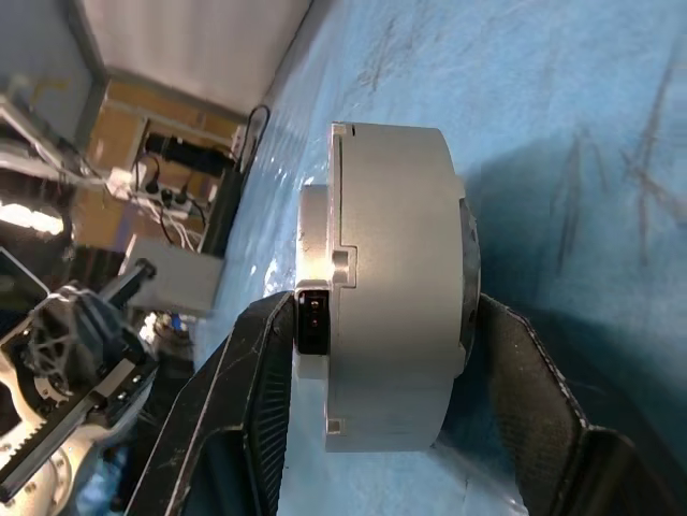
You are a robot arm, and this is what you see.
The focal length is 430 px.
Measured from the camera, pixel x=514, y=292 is 0.110 m away.
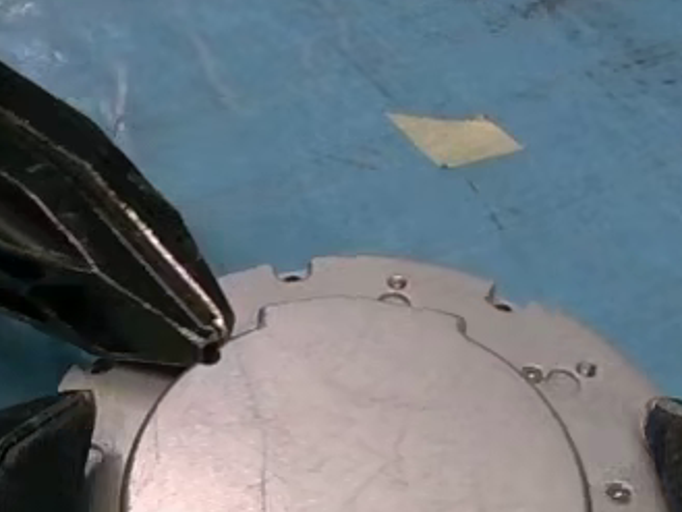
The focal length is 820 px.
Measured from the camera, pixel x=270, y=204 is 0.202 m away.
